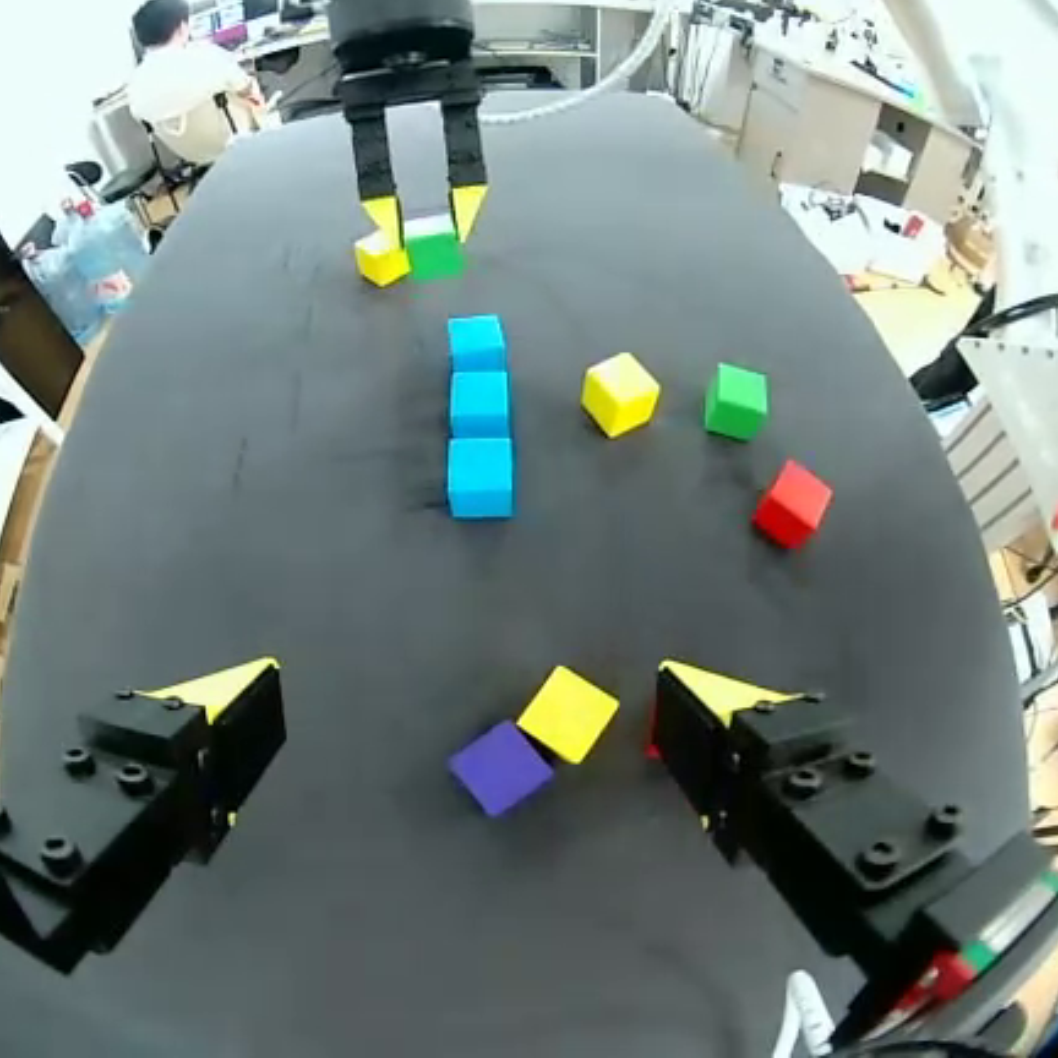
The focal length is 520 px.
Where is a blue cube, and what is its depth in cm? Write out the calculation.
Pixel: (478, 459)
Opposite edges: (481, 439), (481, 517)
Span in pixels = 517 - 439 = 78 px
Actual span ≈ 3.9 cm
Depth = focal length × actual span / span in pixels = 520 × 3.9 / 78 = 26.0 cm
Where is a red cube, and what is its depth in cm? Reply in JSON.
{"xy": [794, 505], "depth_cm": 22.3}
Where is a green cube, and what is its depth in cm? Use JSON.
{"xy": [740, 390], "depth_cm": 26.1}
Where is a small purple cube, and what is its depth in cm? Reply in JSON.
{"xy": [500, 765], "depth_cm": 17.8}
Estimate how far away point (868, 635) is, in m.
0.21
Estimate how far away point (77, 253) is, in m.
1.35
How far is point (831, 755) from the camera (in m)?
0.06
